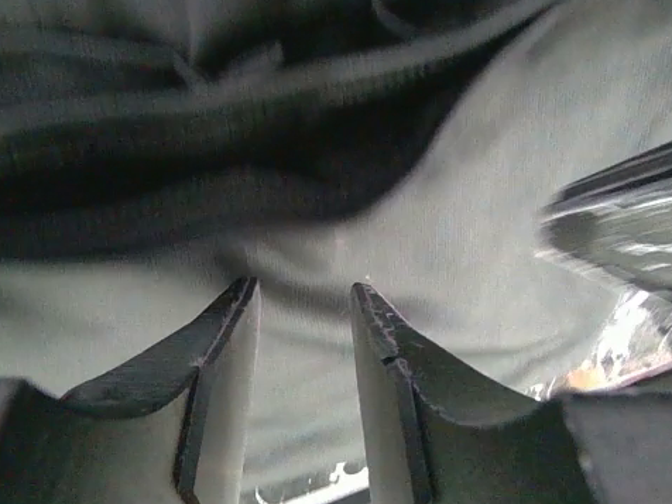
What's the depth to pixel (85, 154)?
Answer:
12.5 cm.
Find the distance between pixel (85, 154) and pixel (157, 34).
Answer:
3.3 cm.
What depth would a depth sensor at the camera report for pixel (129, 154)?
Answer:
12.9 cm.
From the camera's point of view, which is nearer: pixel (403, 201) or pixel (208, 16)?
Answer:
Pixel (208, 16).
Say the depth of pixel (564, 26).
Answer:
14.9 cm.
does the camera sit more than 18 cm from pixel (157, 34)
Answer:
No.
